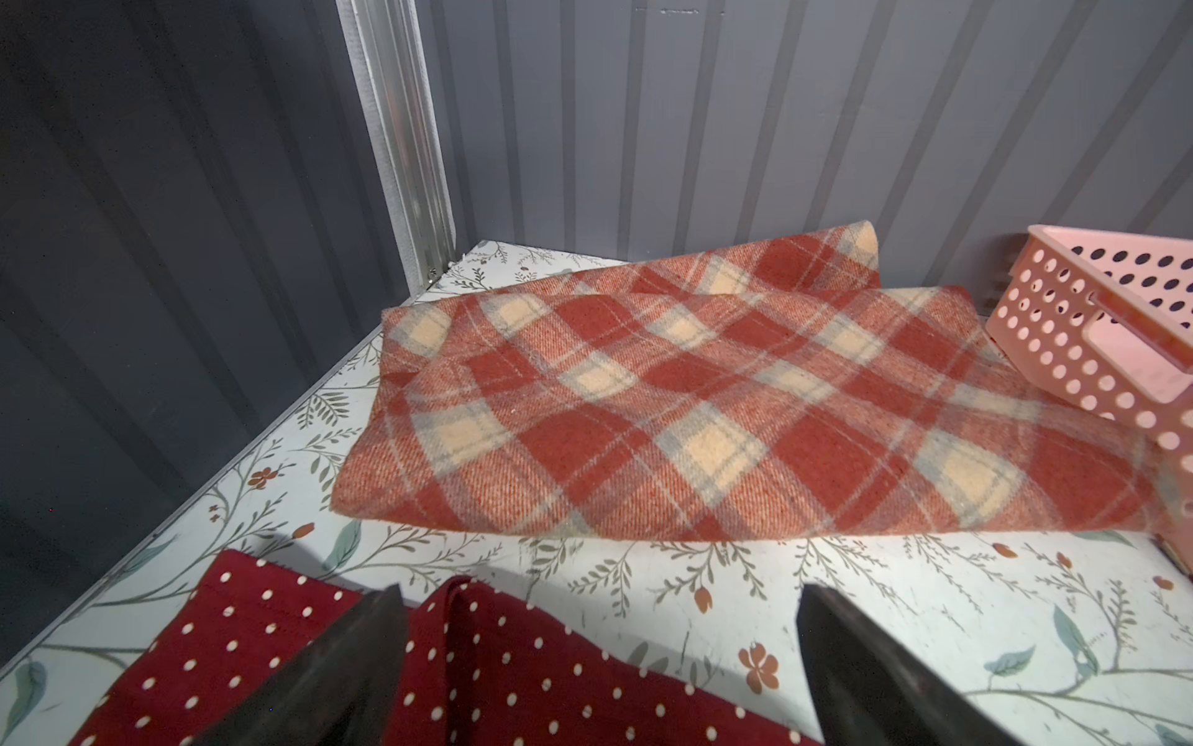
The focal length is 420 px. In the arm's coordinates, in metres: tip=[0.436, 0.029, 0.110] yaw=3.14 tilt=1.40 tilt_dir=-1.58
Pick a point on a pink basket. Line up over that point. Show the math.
Pink basket: at (1091, 322)
Where the gripper would land: (586, 731)
Error right in the picture ~ 0.319 m
Error up in the picture ~ 0.185 m
Picture right, in the arm's axes = (cos(yaw), sin(yaw)) = (cos(3.14), sin(3.14)) = (-1.000, 0.002)
Picture up, in the arm's axes = (-sin(yaw), cos(yaw)) = (-0.002, -1.000)
Move = error right * picture right + error up * picture up = 0.319 * (-1.000, 0.002) + 0.185 * (-0.002, -1.000) = (-0.319, -0.184) m
Goal = tip + move = (0.436, 0.029) + (-0.319, -0.184) = (0.117, -0.155) m
Length of the move = sqrt((-0.319)**2 + (-0.184)**2) = 0.368 m
Lined up already (within 0.02 m)? 0.368 >= 0.02, so no
